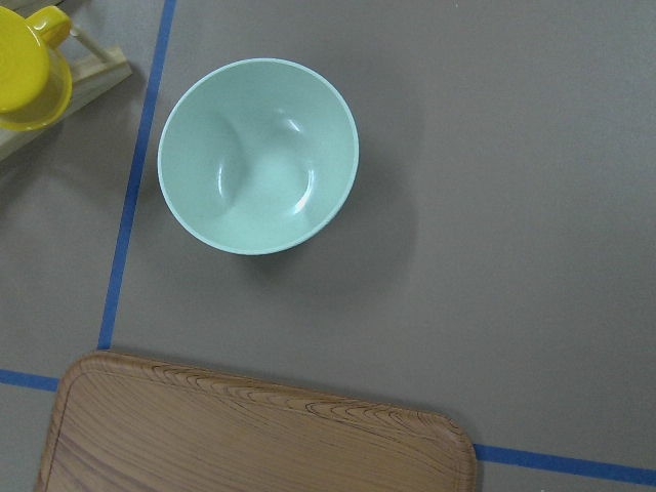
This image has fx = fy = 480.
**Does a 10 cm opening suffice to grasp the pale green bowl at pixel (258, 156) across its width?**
no

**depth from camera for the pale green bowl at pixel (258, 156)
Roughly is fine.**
In this image, the depth of the pale green bowl at pixel (258, 156) is roughly 36 cm.

